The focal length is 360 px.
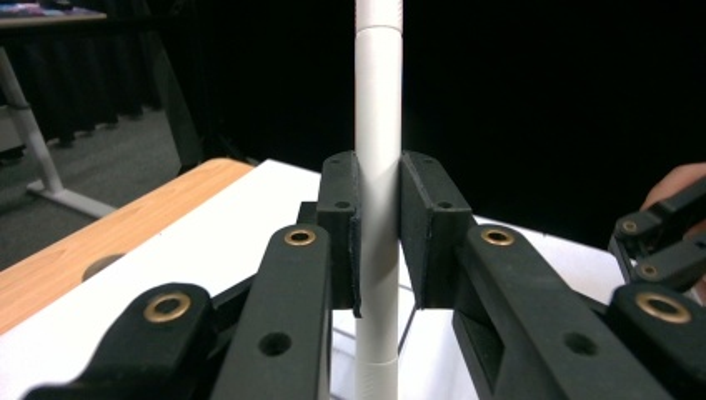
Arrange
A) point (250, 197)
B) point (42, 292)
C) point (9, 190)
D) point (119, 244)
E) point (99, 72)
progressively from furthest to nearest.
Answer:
1. point (99, 72)
2. point (9, 190)
3. point (250, 197)
4. point (119, 244)
5. point (42, 292)

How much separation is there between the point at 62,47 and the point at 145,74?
550mm

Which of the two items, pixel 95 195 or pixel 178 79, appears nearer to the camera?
pixel 178 79

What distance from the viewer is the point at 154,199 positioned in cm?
46.2

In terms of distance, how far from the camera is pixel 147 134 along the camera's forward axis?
2.231 m

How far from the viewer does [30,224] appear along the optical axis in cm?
141.6

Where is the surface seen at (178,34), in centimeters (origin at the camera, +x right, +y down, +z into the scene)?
(-61.0, -58.2, 125.9)

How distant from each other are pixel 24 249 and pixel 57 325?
1409mm

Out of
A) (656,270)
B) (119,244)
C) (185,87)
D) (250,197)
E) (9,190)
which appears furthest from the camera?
(9,190)

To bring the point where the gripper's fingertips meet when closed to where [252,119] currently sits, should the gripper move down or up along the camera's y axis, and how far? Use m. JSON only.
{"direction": "up", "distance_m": 0.258}

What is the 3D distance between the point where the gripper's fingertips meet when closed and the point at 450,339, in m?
0.224

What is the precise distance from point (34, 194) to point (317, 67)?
4.998ft

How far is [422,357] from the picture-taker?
0.909 ft

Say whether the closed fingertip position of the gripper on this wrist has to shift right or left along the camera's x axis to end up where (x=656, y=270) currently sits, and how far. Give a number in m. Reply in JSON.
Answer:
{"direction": "right", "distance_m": 0.113}

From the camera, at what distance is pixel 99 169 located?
1824mm

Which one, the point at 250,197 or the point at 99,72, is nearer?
the point at 250,197

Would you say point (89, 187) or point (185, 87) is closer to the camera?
point (185, 87)

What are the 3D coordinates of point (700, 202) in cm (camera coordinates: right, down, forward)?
(15.3, 0.1, 15.8)

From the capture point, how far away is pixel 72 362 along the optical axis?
253 millimetres

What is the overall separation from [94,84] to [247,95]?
1.593m

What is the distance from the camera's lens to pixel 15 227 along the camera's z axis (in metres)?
1.398

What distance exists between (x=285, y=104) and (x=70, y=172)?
146.2cm

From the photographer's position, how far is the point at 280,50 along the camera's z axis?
0.924 meters

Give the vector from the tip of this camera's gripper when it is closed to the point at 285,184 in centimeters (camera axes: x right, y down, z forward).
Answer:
(-10.0, -2.3, 37.2)

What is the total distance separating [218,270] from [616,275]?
0.400 meters

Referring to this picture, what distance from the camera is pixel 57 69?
189.7 centimetres

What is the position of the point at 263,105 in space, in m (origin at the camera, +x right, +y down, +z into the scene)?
(-0.263, -0.279, 1.068)
